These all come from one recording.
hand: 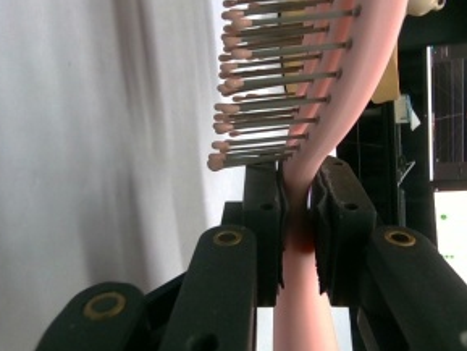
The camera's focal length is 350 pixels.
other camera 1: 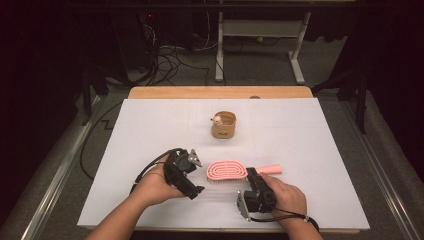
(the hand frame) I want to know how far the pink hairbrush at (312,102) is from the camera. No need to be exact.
81 millimetres.
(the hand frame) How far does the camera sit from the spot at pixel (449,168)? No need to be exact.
1519 millimetres.
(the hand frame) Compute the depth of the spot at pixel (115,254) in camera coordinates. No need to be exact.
101 millimetres.
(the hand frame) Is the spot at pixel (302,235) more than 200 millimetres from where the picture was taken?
No.
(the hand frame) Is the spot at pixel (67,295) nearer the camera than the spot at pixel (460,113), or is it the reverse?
The spot at pixel (67,295).
